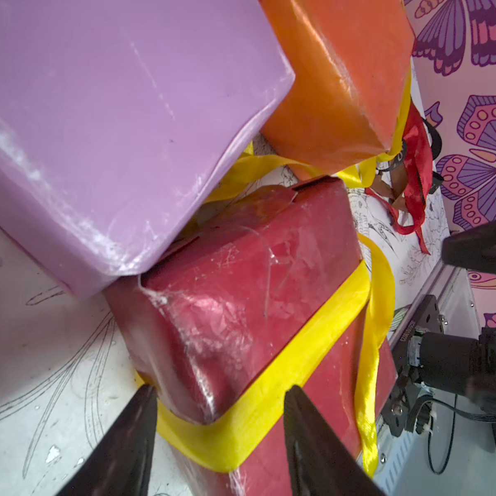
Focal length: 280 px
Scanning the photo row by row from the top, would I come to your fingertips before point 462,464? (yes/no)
yes

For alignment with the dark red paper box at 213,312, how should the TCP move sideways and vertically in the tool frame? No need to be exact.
0 cm left; 2 cm up

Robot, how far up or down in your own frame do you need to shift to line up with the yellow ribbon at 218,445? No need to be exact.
2 cm down

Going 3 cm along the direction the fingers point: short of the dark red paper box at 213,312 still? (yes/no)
no

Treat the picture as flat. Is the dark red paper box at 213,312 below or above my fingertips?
above

